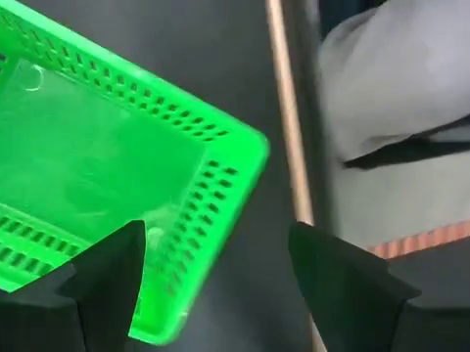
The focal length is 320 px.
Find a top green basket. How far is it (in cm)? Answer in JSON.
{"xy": [42, 146], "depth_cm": 18.8}
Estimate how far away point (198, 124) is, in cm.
16.5
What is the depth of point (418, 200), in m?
1.095
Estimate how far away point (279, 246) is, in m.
0.226
